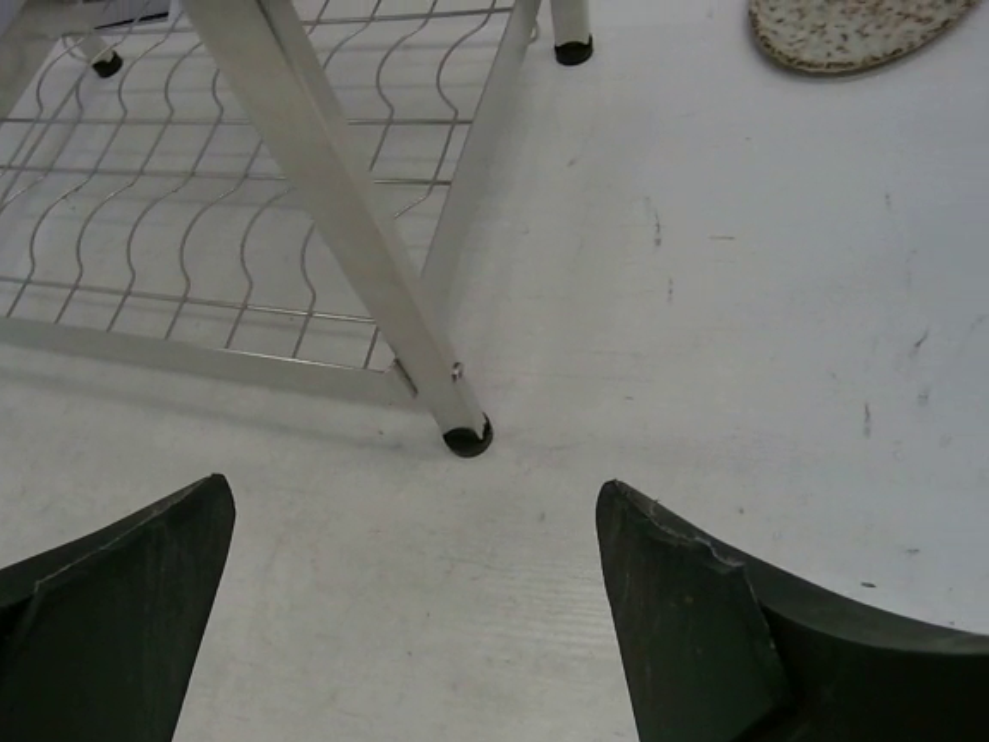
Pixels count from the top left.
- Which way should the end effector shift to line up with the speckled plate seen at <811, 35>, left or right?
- right
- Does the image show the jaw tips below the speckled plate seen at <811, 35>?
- yes
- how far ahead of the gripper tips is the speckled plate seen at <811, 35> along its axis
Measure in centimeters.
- 31.3 cm
